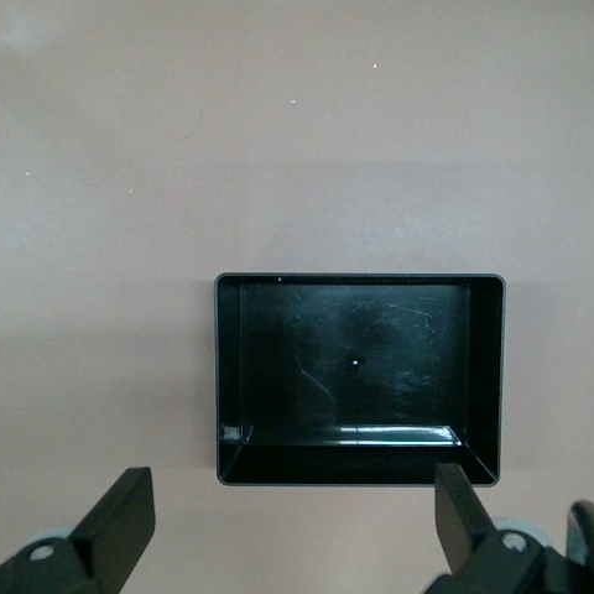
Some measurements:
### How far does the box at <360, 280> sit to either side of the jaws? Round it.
Right 6 cm

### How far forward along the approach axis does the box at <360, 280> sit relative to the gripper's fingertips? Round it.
Approx. 44 cm

